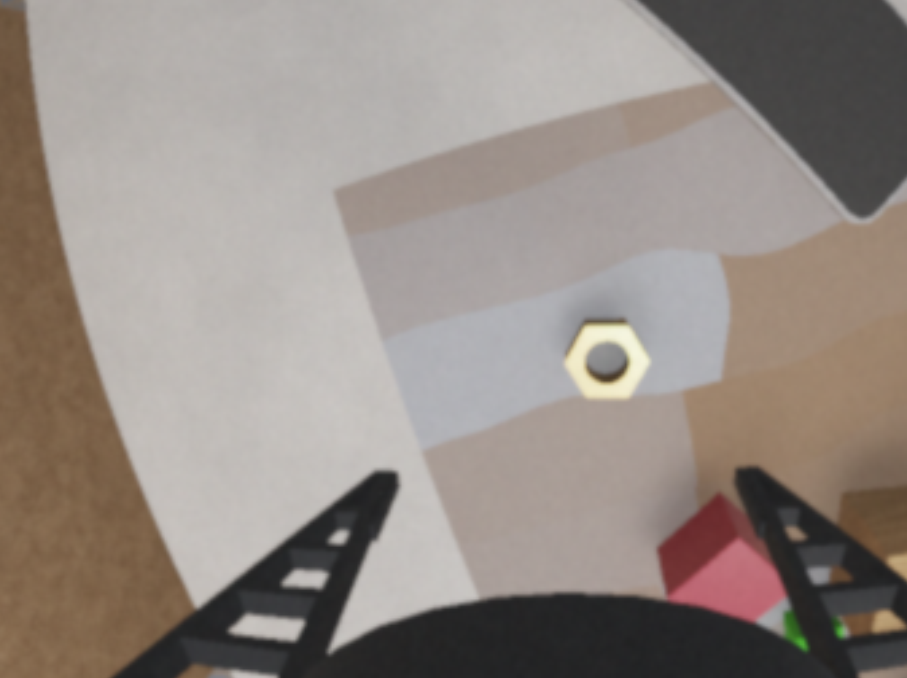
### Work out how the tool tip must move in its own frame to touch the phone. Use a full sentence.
Getting the fingertips onto the phone requires moving 0.071 m to the right, 0.110 m up and 0.116 m forward.

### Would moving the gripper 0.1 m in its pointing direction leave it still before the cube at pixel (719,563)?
No

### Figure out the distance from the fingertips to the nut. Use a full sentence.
The straight-line distance between the gripper tips and the nut is 0.111 m.

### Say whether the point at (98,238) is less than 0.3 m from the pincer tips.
Yes

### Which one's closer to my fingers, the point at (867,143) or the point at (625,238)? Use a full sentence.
The jaws are nearer to one of the point at (867,143) and the point at (625,238), namely the point at (625,238).

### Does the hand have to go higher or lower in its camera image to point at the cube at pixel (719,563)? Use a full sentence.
In the camera picture, the jaws need to travel toward the cube at pixel (719,563) by going down.

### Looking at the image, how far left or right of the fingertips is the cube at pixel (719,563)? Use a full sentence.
The lateral offset of the cube at pixel (719,563) from the gripper fingertips is 0.057 m to the right.

